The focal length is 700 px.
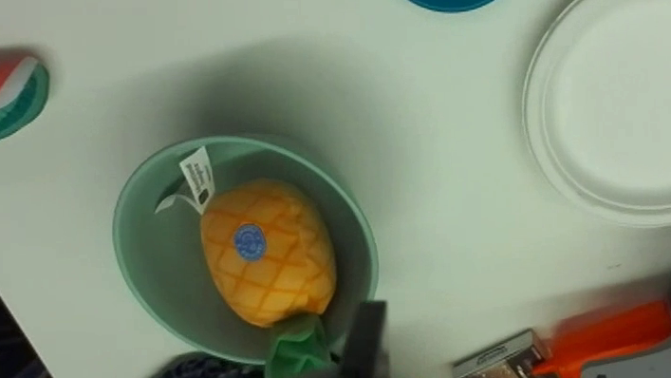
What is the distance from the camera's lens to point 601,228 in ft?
1.60

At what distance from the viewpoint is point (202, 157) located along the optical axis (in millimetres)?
458

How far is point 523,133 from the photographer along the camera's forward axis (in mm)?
469

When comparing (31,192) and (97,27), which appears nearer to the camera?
(97,27)

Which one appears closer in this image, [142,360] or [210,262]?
[210,262]

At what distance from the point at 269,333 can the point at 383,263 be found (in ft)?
0.37

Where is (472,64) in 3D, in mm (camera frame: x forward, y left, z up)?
(456, -90, 82)

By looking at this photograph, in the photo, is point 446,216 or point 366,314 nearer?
point 366,314

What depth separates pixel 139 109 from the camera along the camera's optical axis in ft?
1.70

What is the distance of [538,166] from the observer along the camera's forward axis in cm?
47.7

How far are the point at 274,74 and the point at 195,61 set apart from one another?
0.176 feet

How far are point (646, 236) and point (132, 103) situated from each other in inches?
14.90

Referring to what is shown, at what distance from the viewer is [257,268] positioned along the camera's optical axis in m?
0.45

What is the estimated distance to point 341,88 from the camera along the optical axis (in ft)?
1.58

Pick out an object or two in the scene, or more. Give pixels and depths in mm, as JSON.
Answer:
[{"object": "white tag", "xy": [197, 175], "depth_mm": 463}, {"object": "white plate", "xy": [664, 92], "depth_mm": 435}, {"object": "orange toy pineapple", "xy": [269, 260], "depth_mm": 447}]

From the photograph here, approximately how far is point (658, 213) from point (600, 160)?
0.06 metres

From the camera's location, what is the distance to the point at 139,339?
2.007 ft

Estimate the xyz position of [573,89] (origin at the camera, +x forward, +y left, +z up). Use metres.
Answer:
(0.445, -0.156, 0.066)
